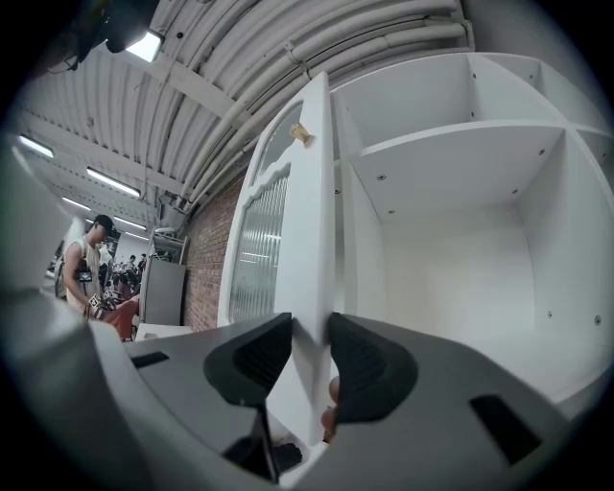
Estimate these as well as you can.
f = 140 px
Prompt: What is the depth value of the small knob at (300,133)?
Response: roughly 13.9 centimeters

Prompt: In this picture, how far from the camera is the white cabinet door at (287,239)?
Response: roughly 13.5 centimeters

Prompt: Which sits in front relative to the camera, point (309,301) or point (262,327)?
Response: point (262,327)

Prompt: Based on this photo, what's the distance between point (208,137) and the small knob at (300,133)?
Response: roughly 205.8 centimeters

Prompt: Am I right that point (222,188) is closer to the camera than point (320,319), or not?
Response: nope

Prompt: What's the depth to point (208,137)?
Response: roughly 132.5 centimeters

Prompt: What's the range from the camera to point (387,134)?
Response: roughly 38.1 centimeters

